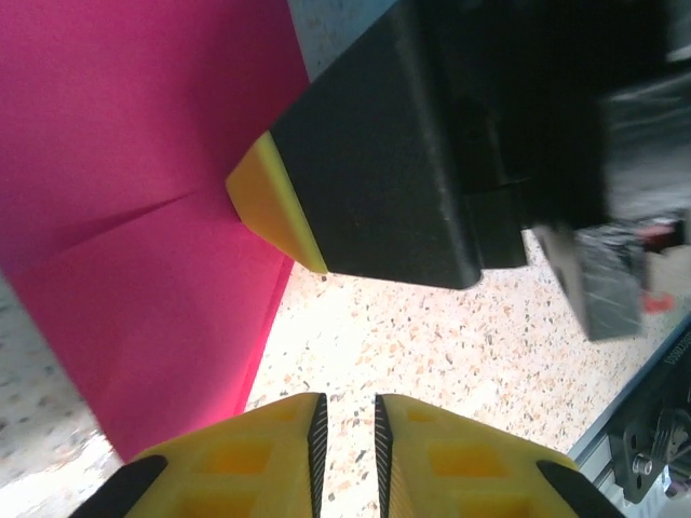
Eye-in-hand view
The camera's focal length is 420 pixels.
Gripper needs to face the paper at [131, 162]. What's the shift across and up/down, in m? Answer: Left: 0.058m, up: 0.045m
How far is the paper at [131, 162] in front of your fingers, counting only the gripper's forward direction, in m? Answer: ~0.041m
